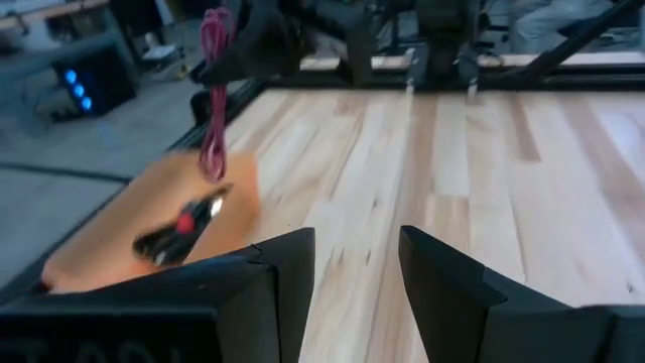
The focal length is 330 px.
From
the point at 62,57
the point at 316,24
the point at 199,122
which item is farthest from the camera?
the point at 62,57

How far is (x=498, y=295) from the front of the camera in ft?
0.198

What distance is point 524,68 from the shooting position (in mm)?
569

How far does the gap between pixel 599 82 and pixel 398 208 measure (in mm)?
438

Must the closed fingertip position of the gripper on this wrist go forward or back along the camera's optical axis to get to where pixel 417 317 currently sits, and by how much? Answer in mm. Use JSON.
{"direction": "back", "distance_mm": 20}

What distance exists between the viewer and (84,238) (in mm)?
306

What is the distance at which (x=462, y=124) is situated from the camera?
0.499 metres

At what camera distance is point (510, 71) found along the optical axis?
579 mm

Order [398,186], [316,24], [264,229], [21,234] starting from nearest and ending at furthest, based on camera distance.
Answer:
1. [316,24]
2. [264,229]
3. [398,186]
4. [21,234]

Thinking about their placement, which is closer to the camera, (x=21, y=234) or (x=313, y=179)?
(x=313, y=179)

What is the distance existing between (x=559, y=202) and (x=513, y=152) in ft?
0.325

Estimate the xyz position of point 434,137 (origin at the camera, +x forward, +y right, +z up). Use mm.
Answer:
(480, 160, 70)

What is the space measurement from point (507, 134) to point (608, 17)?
23.7 cm

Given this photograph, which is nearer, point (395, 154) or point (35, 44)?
point (395, 154)

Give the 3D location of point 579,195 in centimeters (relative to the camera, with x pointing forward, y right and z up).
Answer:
(35.5, 27.9, -1.1)

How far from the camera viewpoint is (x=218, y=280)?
56mm

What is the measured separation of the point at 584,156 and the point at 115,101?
3.797 metres

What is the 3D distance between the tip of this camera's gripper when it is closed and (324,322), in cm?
19.3

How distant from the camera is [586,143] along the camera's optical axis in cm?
42.5

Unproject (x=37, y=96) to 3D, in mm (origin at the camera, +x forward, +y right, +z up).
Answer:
(2938, -2618, 805)

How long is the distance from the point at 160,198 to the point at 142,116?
9.993 ft

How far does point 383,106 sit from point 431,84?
0.101m

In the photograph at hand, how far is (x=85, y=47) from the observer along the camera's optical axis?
302.5cm

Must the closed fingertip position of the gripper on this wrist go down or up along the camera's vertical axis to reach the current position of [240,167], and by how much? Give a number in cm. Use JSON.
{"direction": "up", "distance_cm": 3.9}

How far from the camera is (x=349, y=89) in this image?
65.8cm

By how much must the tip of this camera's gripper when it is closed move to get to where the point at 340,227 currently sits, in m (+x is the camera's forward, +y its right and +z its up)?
(0.250, 0.006, -0.028)

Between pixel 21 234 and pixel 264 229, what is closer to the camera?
pixel 264 229
